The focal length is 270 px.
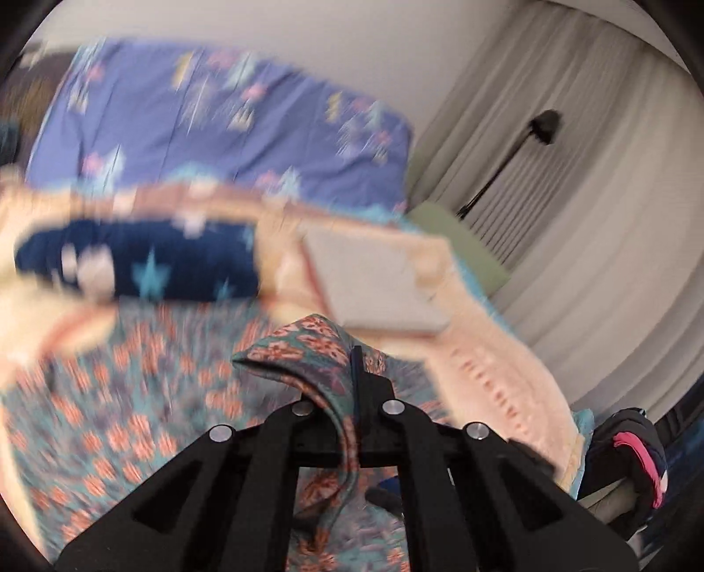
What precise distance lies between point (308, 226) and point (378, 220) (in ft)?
1.577

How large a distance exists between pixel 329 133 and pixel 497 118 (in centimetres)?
90.3

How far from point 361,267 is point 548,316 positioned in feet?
3.206

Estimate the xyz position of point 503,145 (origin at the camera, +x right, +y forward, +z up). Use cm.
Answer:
(77.5, 107.2, 71.3)

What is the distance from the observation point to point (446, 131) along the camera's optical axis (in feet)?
4.306

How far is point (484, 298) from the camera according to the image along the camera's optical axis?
93.9 cm

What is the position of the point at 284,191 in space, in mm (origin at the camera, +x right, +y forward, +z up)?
(-231, 876, 331)

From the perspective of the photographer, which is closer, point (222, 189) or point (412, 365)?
point (412, 365)

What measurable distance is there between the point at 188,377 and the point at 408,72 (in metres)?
1.552

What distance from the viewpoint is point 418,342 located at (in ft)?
1.441

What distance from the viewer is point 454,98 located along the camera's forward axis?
4.062 feet

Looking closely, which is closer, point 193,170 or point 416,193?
point 193,170

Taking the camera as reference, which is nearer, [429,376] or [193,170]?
[429,376]

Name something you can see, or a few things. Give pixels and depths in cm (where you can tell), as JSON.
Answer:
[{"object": "floor lamp", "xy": [546, 128], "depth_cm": 72.6}, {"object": "peach blanket", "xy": [493, 365], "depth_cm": 47.7}, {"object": "floral garment", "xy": [308, 348]}, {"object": "blue patterned pillow", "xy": [220, 119], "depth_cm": 67.0}, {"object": "navy star-print fleece", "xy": [141, 269], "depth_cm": 24.5}]

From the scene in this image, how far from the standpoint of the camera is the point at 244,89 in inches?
26.48

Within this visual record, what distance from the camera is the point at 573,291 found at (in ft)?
2.789

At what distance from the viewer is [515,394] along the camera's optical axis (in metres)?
0.430

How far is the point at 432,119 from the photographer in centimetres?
135.7
